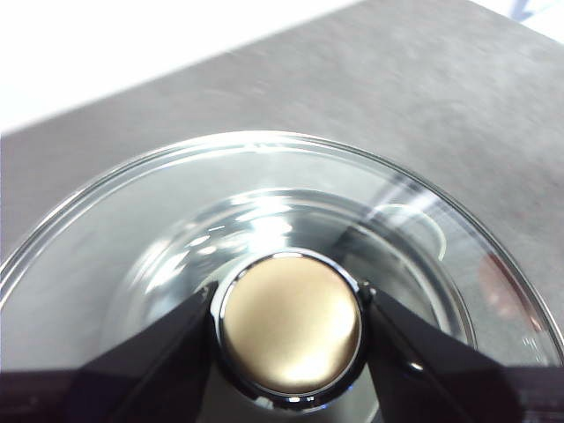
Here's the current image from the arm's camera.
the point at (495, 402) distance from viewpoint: 0.06 m.
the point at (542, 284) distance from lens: 0.45 m.
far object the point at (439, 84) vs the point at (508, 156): The point at (439, 84).
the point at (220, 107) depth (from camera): 0.63 m.
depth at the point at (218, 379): 0.11 m.
